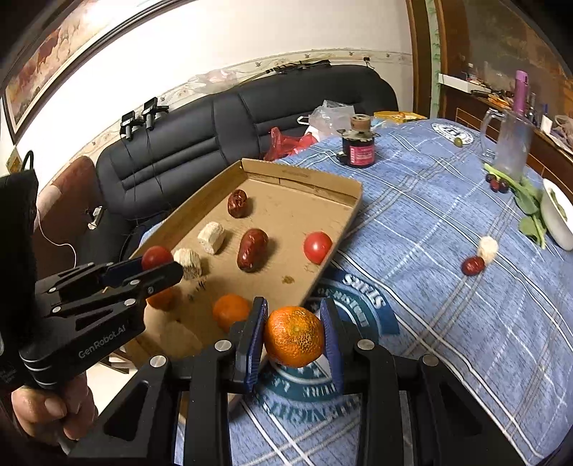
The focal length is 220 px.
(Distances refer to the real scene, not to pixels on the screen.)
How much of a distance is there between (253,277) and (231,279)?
23 mm

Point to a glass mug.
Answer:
(509, 146)

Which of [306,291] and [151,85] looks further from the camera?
[151,85]

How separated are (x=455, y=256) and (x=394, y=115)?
1106 mm

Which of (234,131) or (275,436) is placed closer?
(275,436)

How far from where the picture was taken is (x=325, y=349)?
10.8 cm

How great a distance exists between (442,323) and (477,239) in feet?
0.455

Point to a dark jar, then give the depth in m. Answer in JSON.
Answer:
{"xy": [358, 150], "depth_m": 0.327}

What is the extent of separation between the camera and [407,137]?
39.2 cm

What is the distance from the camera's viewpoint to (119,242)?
2.900 feet

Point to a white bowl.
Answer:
(557, 218)

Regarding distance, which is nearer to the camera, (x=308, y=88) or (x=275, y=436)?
(x=275, y=436)

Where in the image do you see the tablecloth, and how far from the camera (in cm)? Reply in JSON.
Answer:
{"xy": [448, 305], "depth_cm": 17.5}

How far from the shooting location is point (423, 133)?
0.406 meters

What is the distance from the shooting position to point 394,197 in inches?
11.21

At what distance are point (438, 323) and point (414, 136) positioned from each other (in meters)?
0.422

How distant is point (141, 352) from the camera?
165 mm

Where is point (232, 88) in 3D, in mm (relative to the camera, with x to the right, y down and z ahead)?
(-316, -830, 909)

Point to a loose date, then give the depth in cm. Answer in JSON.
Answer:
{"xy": [472, 265], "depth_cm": 17.8}

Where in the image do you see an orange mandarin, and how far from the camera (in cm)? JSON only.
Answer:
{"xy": [294, 341], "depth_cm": 9.5}

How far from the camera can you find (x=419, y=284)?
196 mm

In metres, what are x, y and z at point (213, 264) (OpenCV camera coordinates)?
(-0.091, 0.020, 0.243)

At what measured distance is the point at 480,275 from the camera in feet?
0.600
